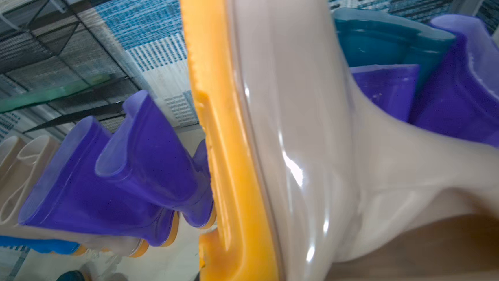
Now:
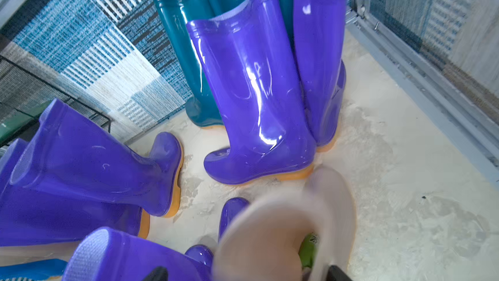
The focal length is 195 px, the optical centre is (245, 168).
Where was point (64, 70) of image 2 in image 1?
[131, 49]
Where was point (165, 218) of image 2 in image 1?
[199, 230]
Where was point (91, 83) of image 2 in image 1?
[151, 69]
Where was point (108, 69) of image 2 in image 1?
[174, 62]
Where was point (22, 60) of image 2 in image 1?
[95, 27]
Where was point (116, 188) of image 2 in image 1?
[175, 195]
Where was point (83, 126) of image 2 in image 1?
[161, 126]
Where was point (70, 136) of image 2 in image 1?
[151, 134]
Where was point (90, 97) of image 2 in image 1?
[143, 80]
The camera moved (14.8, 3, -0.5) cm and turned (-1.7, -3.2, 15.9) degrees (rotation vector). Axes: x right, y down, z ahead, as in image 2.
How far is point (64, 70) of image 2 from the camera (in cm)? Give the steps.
Same point in image 1: (131, 49)
Lens distortion: small, but non-square pixels can throw off triangulation
Depth ≈ 52.8 cm
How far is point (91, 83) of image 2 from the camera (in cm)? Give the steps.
Same point in image 1: (151, 69)
Lens distortion: small, but non-square pixels can throw off triangulation
Depth ≈ 56.8 cm
